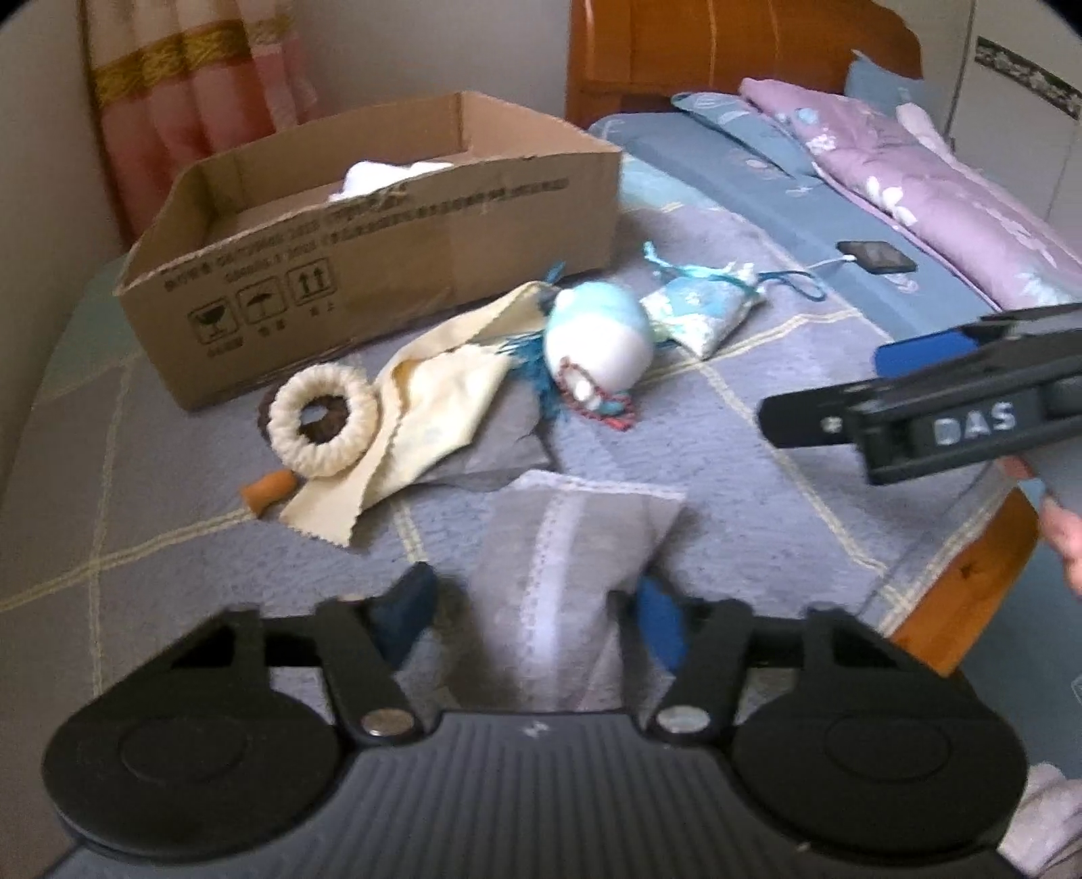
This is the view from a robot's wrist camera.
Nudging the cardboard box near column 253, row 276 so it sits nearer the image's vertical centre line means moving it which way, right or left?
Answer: right
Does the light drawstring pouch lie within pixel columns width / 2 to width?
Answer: yes
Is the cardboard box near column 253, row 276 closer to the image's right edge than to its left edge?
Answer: no
